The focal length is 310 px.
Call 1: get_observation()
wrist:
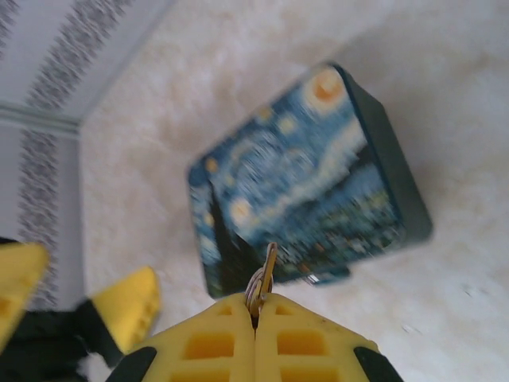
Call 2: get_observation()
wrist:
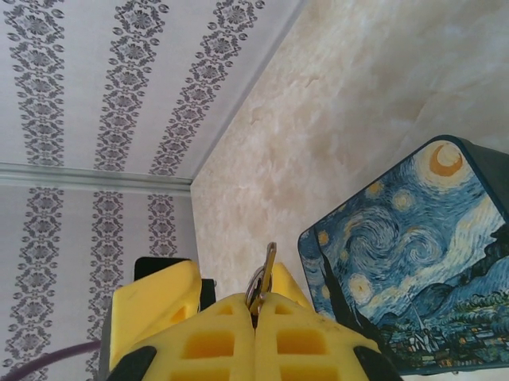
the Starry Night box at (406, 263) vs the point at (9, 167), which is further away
point at (9, 167)
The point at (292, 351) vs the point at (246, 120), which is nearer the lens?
point at (292, 351)
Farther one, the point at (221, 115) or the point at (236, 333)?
point at (221, 115)
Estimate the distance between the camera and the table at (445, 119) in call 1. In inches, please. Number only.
8.8
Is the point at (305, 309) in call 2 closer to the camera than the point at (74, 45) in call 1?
Yes.
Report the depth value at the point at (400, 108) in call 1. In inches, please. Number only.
9.7
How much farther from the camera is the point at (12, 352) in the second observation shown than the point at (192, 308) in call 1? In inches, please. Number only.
7.1
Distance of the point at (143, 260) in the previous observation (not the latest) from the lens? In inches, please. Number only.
19.3
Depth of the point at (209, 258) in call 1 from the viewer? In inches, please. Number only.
10.6
